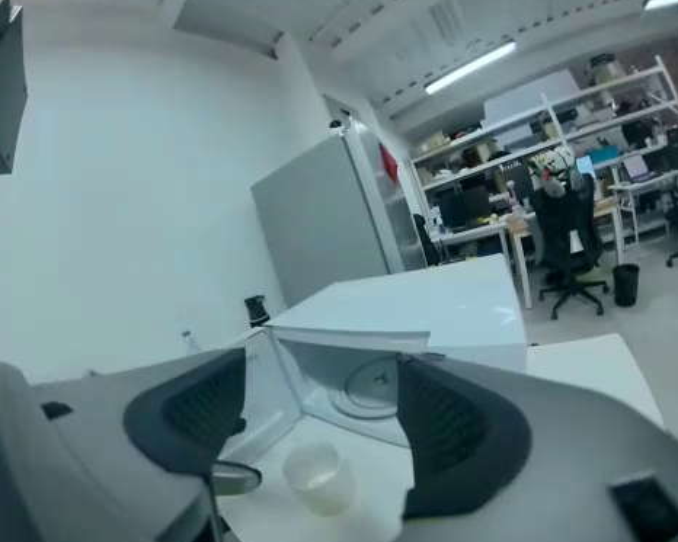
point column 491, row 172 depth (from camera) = 2.655 m
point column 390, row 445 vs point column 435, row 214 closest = point column 390, row 445
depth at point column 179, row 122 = 0.754 m
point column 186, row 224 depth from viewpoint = 0.773 m
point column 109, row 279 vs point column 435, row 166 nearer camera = point column 109, row 279
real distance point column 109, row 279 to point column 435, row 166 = 3.714 m
